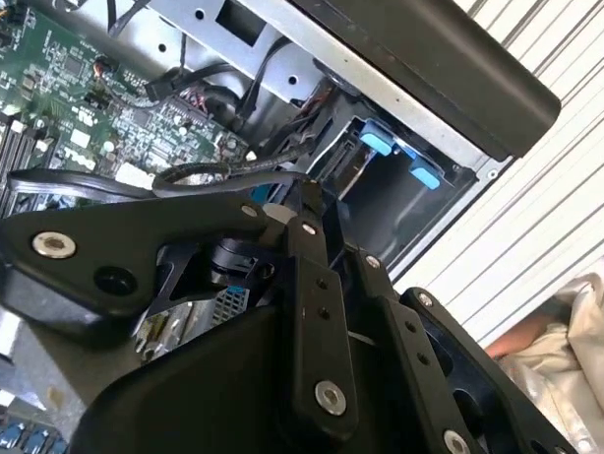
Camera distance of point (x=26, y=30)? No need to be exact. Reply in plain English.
The depth of point (x=26, y=30) is 28 centimeters.
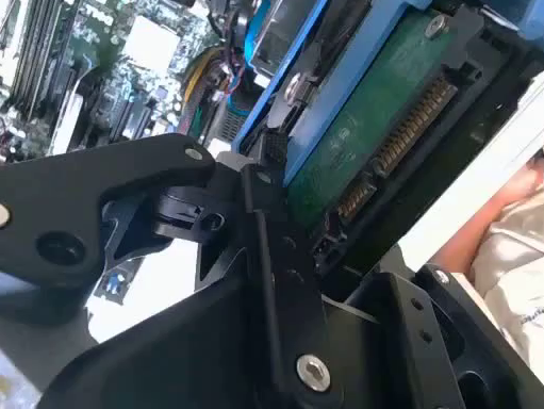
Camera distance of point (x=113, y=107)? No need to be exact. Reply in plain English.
The depth of point (x=113, y=107) is 46 centimeters.
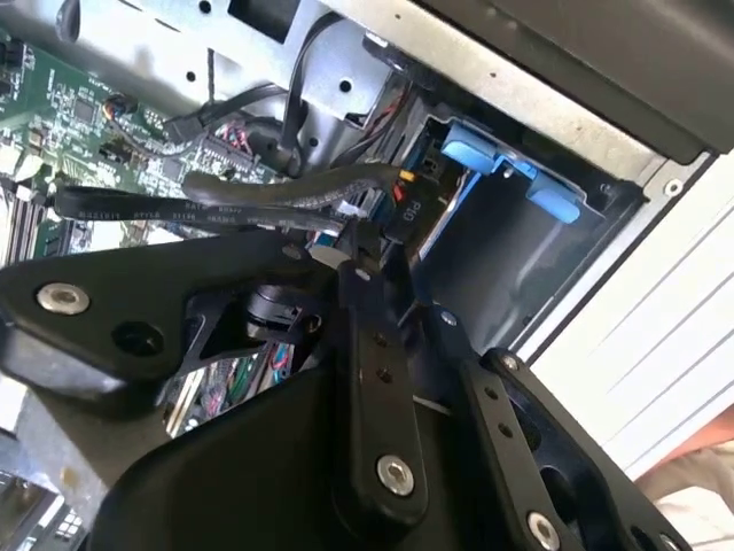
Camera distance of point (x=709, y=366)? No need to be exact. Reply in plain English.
The depth of point (x=709, y=366) is 36 centimeters.
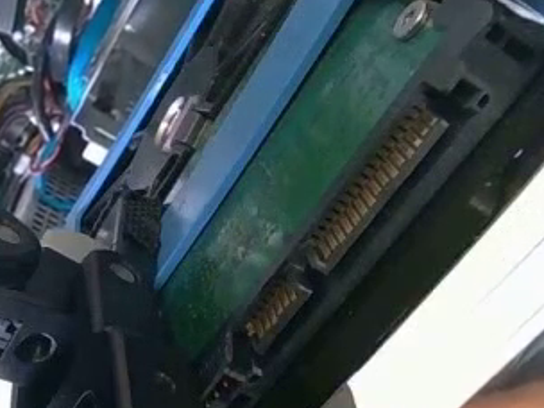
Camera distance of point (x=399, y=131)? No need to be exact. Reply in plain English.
The depth of point (x=399, y=131) is 10 centimeters.
